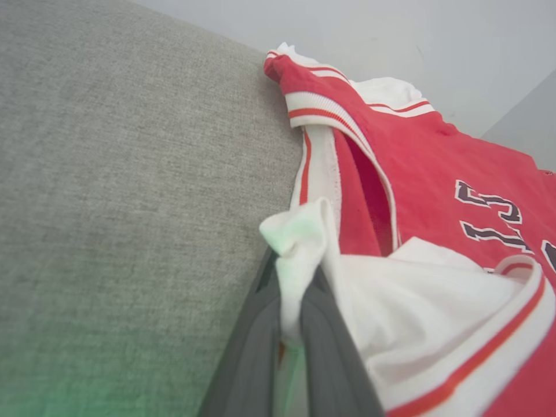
| the spot at pixel [15, 400] depth (millimetres) | 65 |
| the garment @ [427, 156] distance from viewpoint (millimetres) | 200 |
| the spot at pixel [102, 175] range from camera (millimetres) | 105 |
| the spot at pixel [247, 168] depth (from camera) (millimetres) | 130 |
| more remote of the spot at pixel [29, 335] and the spot at pixel [461, 62] | spot at pixel [461, 62] |
| the spot at pixel [398, 220] z-depth (millimetres) | 139 |
| camera-to-spot at pixel [77, 201] distance (millimetres) | 96 |
